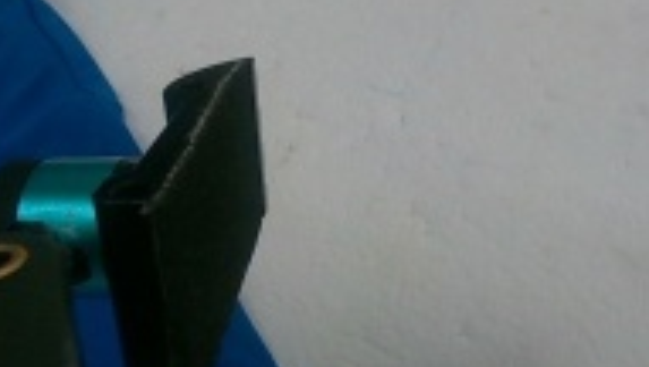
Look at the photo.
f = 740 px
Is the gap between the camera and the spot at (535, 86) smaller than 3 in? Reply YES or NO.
NO
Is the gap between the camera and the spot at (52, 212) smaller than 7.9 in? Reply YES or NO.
YES
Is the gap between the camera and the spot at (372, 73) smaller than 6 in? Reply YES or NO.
NO
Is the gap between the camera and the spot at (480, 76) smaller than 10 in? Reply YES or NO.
YES
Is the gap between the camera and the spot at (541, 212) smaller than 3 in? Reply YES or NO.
NO
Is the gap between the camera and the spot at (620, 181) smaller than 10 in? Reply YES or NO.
YES
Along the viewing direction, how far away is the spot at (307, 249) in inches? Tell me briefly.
Roughly 7 in from the viewpoint.
